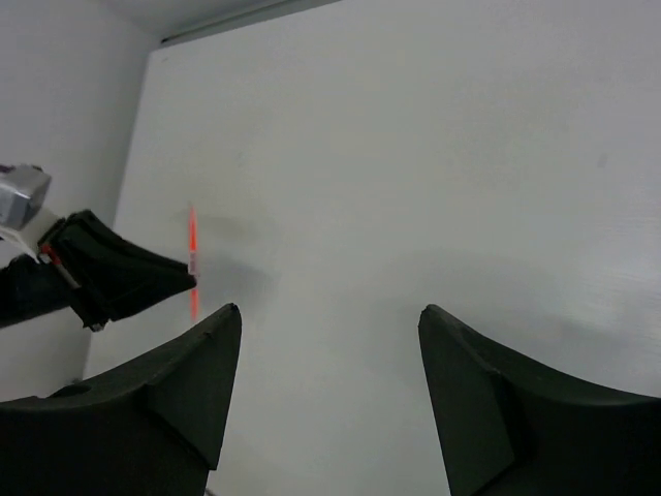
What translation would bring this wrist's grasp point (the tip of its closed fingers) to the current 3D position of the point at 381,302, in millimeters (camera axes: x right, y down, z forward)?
(51, 33, 302)

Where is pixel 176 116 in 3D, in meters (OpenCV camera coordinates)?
(-0.303, -0.256, 0.756)

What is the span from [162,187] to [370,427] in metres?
0.569

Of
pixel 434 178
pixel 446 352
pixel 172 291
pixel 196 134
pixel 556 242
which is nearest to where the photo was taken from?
pixel 446 352

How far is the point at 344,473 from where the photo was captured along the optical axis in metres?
0.449

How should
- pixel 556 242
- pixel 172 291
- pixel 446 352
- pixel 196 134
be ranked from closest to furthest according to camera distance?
pixel 446 352, pixel 556 242, pixel 172 291, pixel 196 134

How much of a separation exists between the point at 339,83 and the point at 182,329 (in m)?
0.450

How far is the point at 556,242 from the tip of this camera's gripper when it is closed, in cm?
28.7

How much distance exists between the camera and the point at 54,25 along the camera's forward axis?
0.746m

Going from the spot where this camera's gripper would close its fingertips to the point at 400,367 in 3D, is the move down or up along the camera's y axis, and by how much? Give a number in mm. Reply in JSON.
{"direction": "down", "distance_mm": 99}

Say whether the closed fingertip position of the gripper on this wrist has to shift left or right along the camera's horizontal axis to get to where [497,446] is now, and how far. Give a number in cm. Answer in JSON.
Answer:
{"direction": "right", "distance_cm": 3.5}

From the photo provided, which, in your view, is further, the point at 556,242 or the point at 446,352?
the point at 556,242

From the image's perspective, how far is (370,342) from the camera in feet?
1.485

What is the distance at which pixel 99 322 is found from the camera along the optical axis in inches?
14.61

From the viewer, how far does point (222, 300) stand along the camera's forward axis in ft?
1.994

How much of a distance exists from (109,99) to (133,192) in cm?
21.2

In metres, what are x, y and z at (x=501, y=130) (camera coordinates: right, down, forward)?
(0.161, -0.121, 0.398)

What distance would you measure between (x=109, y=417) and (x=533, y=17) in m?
0.477

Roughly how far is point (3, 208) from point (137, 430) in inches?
13.21

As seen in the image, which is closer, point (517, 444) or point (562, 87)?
point (517, 444)

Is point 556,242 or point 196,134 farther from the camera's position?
point 196,134

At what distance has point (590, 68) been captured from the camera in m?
0.358

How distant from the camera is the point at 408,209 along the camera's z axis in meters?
0.447

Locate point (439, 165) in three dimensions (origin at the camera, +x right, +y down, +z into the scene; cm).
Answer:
(10.8, -9.3, 43.2)

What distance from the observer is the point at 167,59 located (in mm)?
804

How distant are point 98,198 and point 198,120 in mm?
325

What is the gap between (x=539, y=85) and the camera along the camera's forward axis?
1.254ft
